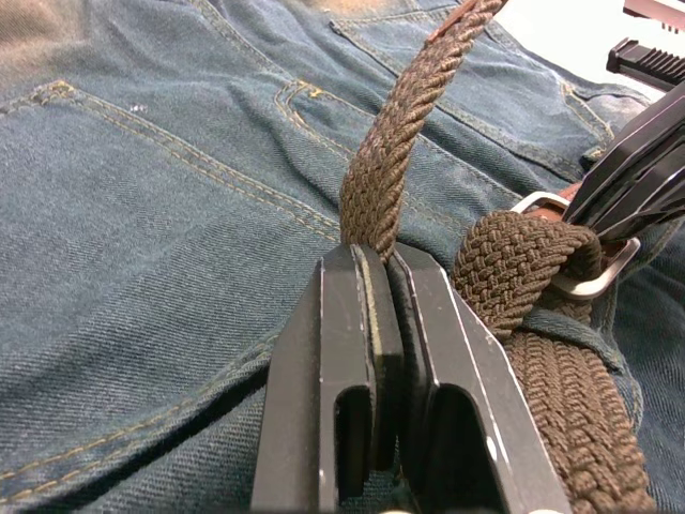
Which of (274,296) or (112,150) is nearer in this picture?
(274,296)

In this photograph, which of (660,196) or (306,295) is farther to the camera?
(660,196)

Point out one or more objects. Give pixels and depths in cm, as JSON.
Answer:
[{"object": "buckle", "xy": [599, 274], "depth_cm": 13.9}]

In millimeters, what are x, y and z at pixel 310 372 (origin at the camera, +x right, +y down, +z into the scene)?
(-4, 16, 59)

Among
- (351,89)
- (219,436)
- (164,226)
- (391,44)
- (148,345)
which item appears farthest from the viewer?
(391,44)

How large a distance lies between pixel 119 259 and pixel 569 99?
319 mm

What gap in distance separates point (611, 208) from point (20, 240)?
19.8cm

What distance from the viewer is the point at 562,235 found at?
0.119 metres

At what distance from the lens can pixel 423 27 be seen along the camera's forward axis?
346mm

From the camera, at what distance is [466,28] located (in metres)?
0.087

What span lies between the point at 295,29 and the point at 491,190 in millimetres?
185

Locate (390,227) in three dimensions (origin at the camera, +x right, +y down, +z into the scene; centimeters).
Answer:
(1.0, -0.5, 8.4)

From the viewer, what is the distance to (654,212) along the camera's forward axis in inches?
5.24

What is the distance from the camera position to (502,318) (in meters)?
0.103

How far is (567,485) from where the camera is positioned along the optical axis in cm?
7.0

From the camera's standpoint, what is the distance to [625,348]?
0.152 metres

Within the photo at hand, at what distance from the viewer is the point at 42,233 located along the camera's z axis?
14.6 cm

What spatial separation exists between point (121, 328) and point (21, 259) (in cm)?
4.5
